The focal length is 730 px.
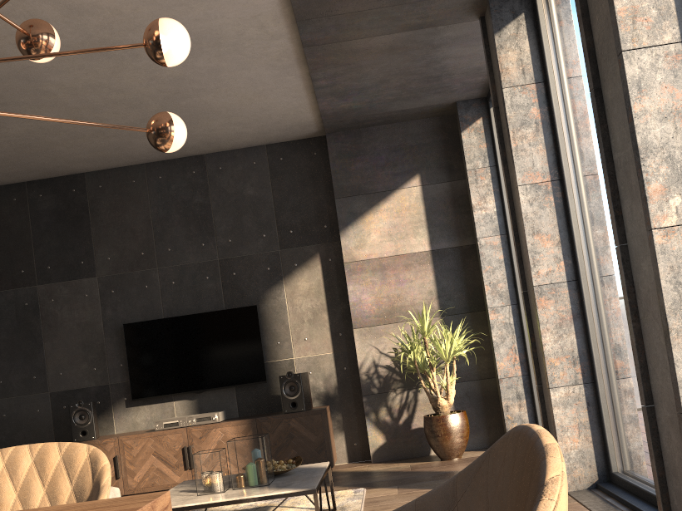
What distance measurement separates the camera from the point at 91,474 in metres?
1.34

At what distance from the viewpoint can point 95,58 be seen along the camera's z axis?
482 cm

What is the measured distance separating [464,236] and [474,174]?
22.9 inches

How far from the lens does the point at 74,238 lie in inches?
277

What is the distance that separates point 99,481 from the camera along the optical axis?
130 centimetres

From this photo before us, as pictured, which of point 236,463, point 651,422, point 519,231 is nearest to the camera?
point 651,422

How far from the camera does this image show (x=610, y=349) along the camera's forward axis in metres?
3.95

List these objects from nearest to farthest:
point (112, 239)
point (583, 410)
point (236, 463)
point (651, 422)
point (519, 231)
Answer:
point (651, 422) < point (236, 463) < point (583, 410) < point (519, 231) < point (112, 239)

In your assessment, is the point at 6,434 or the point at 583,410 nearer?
the point at 583,410

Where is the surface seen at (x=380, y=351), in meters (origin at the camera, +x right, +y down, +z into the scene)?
(0.35, 0.86, 6.51)

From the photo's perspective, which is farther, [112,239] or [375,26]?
[112,239]

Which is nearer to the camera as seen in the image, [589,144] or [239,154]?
[589,144]

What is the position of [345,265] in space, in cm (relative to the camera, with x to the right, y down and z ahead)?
(4, 9, 664)

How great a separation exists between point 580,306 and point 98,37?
329cm

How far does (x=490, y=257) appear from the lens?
20.5 ft

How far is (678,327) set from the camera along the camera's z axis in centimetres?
235

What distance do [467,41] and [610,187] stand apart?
2.77 metres

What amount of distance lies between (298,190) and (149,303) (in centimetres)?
176

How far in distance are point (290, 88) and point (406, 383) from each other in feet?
8.84

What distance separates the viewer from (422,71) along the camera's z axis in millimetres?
5660

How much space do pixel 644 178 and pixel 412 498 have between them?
282 centimetres

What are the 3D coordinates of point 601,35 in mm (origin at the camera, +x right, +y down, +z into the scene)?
(951, -800, 2750)

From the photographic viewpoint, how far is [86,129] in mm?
6013
